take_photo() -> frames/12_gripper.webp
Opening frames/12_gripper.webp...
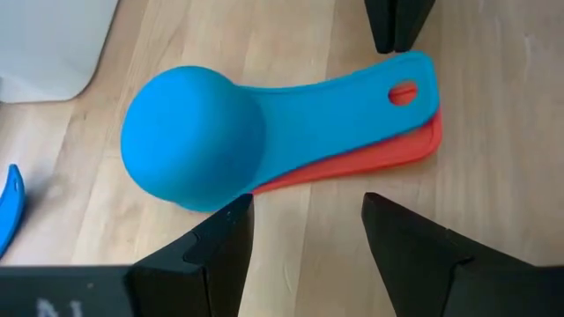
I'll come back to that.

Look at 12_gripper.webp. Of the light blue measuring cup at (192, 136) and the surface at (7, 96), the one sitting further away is the surface at (7, 96).
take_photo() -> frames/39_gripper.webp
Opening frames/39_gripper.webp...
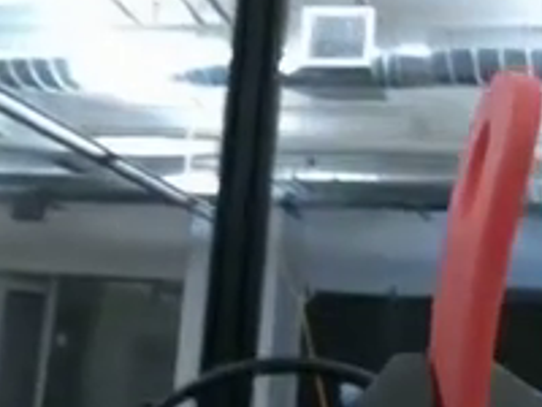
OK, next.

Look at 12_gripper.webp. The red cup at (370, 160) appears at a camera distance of 0.115 m.
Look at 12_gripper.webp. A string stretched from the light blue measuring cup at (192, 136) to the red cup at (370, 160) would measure 0.072 m.
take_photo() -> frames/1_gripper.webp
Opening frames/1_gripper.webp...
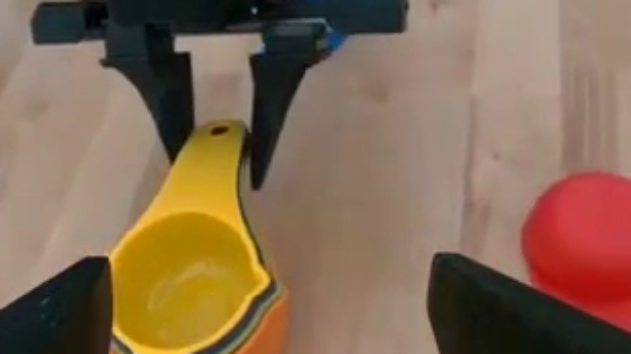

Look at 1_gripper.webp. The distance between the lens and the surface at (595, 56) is 0.401 m.
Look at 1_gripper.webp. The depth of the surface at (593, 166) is 0.358 m.
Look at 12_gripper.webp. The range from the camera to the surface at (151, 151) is 0.119 m.
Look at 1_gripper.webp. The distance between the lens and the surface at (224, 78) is 0.438 m.
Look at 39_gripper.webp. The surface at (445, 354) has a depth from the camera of 0.090 m.
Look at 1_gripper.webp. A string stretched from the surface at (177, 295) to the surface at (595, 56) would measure 0.269 m.
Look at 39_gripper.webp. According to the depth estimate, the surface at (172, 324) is 5.256 m from the camera.
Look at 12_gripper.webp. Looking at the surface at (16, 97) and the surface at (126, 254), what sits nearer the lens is the surface at (126, 254).
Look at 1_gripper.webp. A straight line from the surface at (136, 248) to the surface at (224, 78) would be 0.171 m long.
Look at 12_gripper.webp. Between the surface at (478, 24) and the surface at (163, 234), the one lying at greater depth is the surface at (163, 234).
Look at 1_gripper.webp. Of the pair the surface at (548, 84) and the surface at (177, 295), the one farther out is the surface at (548, 84).
